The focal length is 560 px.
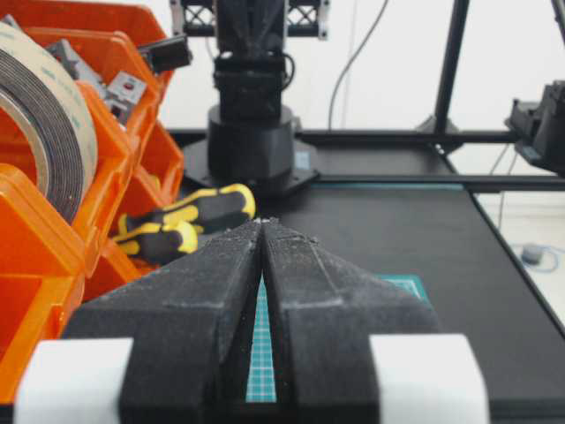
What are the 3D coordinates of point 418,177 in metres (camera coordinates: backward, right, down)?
(-0.819, 0.216, -0.045)

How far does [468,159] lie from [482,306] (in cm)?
191.0

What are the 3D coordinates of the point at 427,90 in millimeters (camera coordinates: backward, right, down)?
(-1906, 532, -401)

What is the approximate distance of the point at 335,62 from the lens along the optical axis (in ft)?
5.759

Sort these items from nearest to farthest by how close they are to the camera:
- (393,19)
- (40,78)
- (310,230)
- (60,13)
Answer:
(40,78) < (60,13) < (310,230) < (393,19)

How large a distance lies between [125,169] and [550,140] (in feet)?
2.469

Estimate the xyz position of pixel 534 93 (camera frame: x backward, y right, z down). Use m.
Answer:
(-1.933, 0.911, -0.399)

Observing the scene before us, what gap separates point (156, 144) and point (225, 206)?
146mm

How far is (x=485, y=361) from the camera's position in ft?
0.301

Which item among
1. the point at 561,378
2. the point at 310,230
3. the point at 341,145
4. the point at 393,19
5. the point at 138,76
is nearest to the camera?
the point at 561,378

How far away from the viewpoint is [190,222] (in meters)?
0.392

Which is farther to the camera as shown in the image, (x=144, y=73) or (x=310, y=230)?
(x=310, y=230)

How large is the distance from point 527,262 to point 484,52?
74.9cm

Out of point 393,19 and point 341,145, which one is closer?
point 341,145

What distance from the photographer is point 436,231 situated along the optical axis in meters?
0.719

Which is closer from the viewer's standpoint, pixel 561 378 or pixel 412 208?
pixel 561 378

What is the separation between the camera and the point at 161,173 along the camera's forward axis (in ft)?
1.682

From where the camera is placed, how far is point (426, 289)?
11.8 centimetres

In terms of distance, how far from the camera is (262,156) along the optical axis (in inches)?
30.42

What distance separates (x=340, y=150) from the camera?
929 mm

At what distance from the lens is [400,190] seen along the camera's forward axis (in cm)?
81.2

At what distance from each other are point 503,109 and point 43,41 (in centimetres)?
185.9

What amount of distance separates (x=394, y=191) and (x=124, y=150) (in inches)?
22.23
